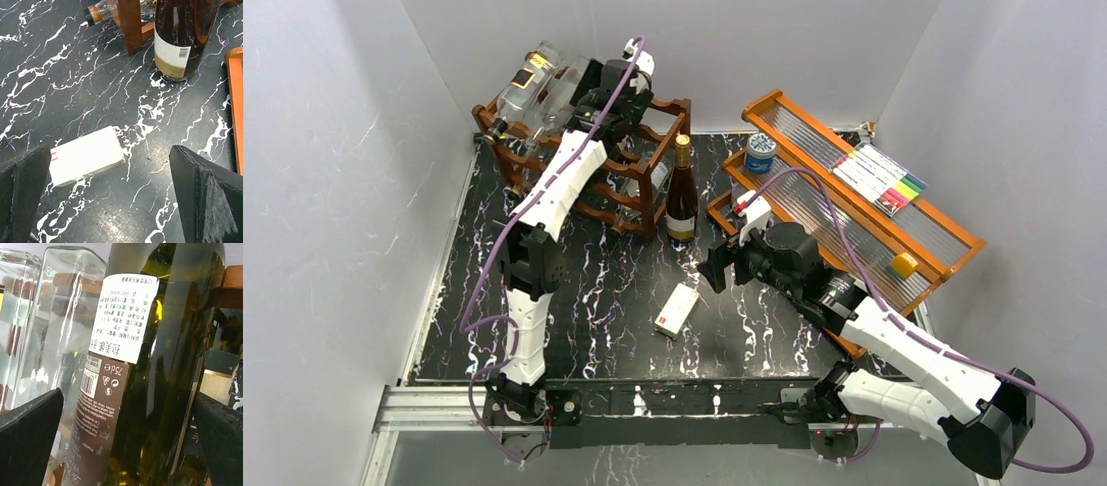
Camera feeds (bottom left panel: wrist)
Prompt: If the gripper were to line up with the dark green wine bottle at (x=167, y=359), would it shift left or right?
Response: I'd say right.

